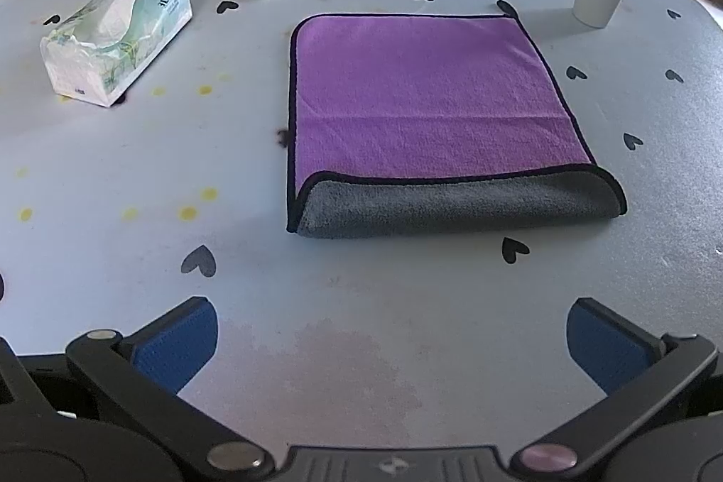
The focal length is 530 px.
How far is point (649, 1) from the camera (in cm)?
75.3
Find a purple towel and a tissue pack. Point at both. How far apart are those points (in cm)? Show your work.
Purple towel: at (422, 123), depth ≈ 50.5 cm
Tissue pack: at (111, 40), depth ≈ 46.6 cm
Gap across the image ≈ 32.3 cm
Depth gap = 50.5 - 46.6 = 3.9 cm
Distance = sqrt(gap across the image^2 + depth gap^2) = sqrt(32.3^2 + 3.9^2) = 32.5 cm
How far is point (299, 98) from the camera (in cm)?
51.2
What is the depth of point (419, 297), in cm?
39.1
